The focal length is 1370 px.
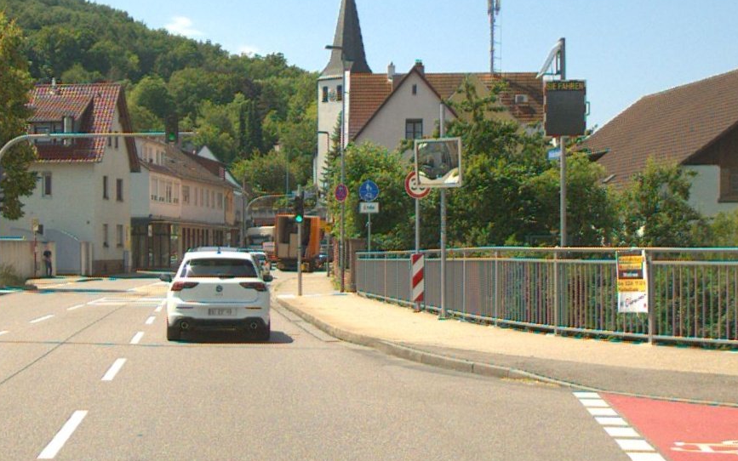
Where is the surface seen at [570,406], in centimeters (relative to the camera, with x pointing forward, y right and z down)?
(1362, 197, 165)

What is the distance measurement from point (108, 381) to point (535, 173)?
3297 centimetres

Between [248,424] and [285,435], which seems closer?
[285,435]

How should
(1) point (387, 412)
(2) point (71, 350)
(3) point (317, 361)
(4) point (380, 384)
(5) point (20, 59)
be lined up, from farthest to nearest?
(5) point (20, 59), (2) point (71, 350), (3) point (317, 361), (4) point (380, 384), (1) point (387, 412)

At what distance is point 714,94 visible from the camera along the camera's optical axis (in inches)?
2582

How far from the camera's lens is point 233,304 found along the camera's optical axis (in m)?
22.2

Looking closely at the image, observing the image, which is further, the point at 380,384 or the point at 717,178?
the point at 717,178

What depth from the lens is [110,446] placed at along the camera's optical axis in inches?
422

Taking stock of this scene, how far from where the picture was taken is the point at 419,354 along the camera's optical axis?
747 inches

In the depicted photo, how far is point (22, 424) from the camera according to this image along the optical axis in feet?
39.1

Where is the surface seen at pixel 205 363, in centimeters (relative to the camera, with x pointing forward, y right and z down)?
(1823, -219, 169)

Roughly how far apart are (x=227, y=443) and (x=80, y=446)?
123 centimetres

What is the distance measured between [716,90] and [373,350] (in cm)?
4934

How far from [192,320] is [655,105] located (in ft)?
183

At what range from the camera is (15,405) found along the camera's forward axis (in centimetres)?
1348

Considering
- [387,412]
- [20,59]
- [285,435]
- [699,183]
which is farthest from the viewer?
[699,183]

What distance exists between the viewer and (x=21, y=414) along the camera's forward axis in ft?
42.0

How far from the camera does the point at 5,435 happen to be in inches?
445

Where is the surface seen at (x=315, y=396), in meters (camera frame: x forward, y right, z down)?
(14.30, -0.57, 1.66)

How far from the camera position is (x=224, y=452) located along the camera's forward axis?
10.5 meters

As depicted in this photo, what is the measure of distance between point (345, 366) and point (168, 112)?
1194 inches

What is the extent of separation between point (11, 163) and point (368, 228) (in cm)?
1343
